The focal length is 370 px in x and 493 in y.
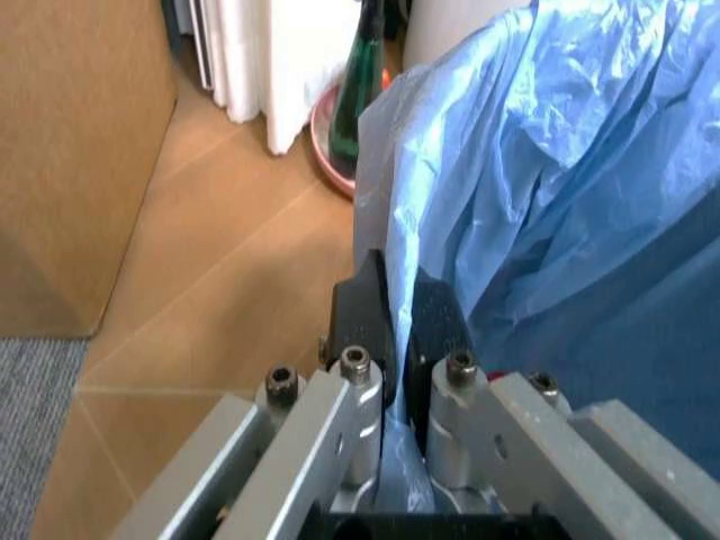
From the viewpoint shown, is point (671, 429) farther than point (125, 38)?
No

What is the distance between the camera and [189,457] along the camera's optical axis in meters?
0.072

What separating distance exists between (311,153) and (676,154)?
471mm

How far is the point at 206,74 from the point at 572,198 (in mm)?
537

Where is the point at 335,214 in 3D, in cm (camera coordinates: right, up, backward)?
(-3.0, 6.3, -52.7)

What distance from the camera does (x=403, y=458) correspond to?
110 millimetres

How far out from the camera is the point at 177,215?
1.591 feet

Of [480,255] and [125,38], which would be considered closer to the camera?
[480,255]

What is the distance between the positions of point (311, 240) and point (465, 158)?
36.4 centimetres

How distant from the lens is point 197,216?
489 mm

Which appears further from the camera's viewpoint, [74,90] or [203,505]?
[74,90]

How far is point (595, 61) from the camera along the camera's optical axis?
14.1 centimetres

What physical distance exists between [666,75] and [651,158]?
2.9cm

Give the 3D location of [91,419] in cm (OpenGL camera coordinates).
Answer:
(-26.8, -11.0, -36.8)

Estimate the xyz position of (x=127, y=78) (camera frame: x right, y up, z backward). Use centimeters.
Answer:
(-26.1, 16.7, -41.5)

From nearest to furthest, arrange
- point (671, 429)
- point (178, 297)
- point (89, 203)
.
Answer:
point (671, 429) < point (89, 203) < point (178, 297)

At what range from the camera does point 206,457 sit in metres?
0.072

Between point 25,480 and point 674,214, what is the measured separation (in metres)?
0.513

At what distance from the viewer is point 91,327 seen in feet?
1.280

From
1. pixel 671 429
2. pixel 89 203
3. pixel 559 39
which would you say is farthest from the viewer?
pixel 89 203

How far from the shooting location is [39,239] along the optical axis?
30.9 cm

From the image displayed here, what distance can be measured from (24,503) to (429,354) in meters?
0.420

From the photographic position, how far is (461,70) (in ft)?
0.392
